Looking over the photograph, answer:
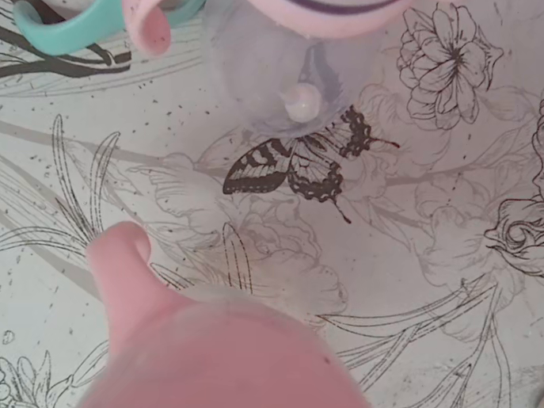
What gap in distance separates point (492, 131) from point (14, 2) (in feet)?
0.84

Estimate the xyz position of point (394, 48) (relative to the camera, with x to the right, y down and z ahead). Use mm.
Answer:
(63, -76, 296)

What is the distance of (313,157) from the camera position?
282mm

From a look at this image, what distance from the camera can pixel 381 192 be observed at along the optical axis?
0.932 ft

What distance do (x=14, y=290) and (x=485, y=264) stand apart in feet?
0.78

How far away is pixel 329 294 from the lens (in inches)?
10.75

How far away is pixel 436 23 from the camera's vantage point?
0.987 ft

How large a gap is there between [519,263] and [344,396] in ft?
0.74

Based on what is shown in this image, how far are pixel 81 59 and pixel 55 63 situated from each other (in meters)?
0.01

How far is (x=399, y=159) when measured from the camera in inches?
11.33

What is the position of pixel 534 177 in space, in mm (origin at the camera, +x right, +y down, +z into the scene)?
(135, -12, 296)

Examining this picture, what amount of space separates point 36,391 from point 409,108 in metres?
0.23

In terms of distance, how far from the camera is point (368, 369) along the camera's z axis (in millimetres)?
271

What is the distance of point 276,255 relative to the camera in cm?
27.2

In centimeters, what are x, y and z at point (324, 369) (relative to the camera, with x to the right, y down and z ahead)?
(0.9, 2.8, 9.5)

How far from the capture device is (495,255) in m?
0.29

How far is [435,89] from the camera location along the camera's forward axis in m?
0.30
